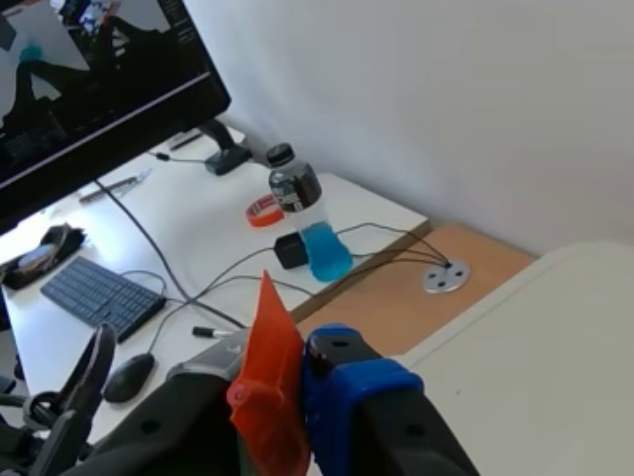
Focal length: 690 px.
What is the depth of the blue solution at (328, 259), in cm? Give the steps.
Real span ≈ 9.2 cm
Endpoints: (312, 226), (338, 278)
Apparent span = √((338 − 312)² + (278 − 226)²) = 58 px
Distance from the camera = focal length × real span / apparent span = 690 × 9.2 / 58 = 109.4 cm
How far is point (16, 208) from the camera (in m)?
1.29
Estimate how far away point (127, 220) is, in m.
1.56
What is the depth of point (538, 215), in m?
0.91
